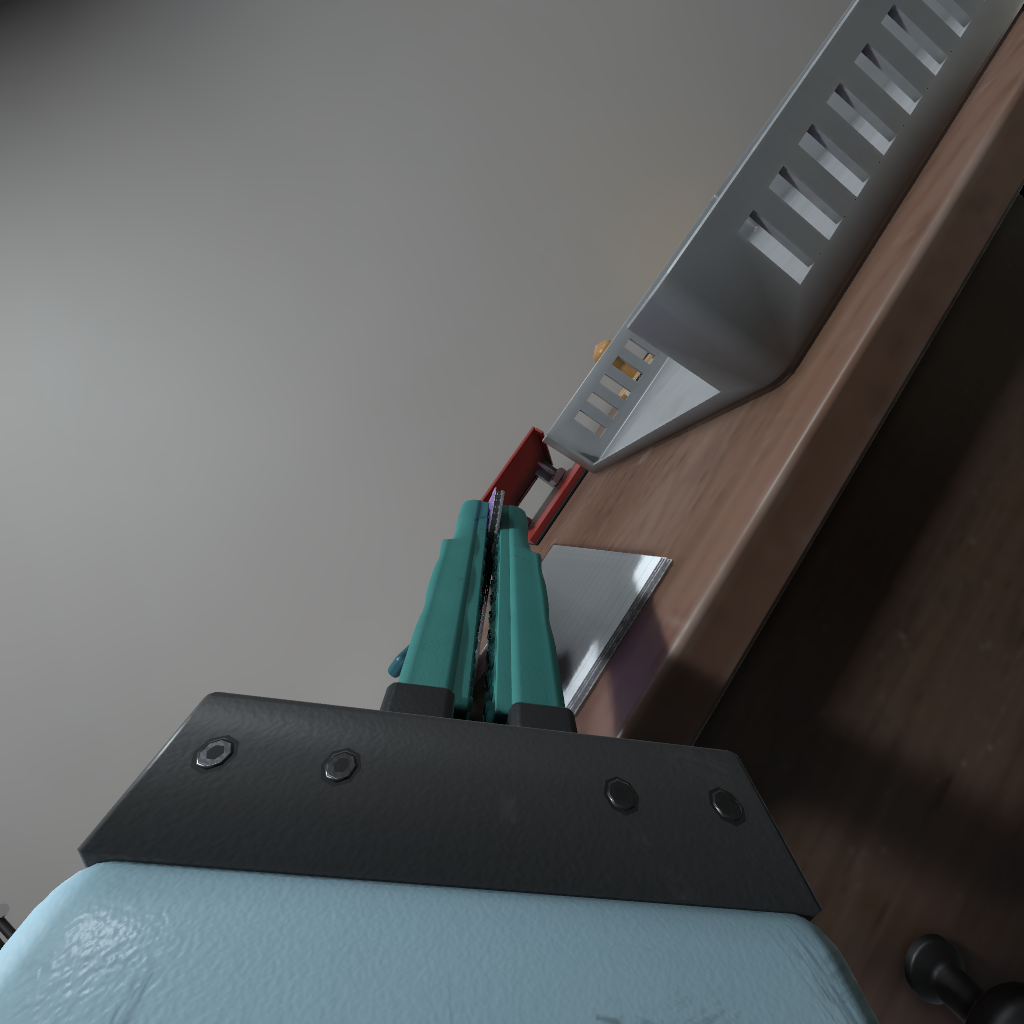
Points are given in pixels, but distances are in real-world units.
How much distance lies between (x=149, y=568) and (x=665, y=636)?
29.25 inches

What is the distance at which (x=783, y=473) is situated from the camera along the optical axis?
0.124 metres

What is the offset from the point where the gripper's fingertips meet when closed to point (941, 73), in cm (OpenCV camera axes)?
(19.5, -19.5, 0.3)

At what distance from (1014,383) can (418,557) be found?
0.593 meters

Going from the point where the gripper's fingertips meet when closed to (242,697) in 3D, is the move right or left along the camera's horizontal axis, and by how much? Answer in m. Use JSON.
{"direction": "left", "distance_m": 0.030}

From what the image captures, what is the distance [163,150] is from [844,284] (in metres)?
0.950

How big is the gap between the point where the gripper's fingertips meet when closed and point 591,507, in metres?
0.175

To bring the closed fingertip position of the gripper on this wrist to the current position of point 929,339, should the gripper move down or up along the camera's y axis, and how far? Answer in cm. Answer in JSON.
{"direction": "up", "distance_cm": 6.2}

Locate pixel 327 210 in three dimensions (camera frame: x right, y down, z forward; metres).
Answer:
(-0.300, -0.490, 0.638)

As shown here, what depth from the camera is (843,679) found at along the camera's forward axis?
0.440 feet

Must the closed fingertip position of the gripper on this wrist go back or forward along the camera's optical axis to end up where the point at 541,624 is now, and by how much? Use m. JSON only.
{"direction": "back", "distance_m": 0.070}

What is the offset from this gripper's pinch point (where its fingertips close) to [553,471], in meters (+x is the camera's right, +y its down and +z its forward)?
(0.064, -0.058, 0.357)

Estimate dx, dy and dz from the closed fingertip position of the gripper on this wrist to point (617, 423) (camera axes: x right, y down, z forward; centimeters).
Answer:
(11.8, -9.5, 23.8)

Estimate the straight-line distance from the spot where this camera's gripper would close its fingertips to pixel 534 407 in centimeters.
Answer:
51.9

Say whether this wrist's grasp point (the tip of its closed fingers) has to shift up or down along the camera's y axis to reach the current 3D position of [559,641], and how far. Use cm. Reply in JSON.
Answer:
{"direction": "down", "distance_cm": 5.8}

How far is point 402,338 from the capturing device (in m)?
0.638

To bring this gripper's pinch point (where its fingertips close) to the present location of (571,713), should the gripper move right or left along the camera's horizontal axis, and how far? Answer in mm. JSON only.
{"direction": "right", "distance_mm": 20}

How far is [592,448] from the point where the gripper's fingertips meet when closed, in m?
0.260

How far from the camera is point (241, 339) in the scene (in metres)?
0.612

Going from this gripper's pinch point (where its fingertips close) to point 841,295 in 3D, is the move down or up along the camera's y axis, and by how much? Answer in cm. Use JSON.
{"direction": "up", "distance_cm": 9.3}
